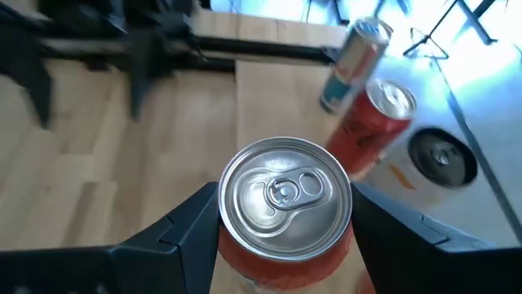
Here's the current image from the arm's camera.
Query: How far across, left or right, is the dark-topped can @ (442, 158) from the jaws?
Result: Close to 124 mm to the right.
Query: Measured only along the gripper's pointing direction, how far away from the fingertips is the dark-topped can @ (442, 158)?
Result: Something like 88 mm.
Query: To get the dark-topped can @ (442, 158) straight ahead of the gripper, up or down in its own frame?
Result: Move down.
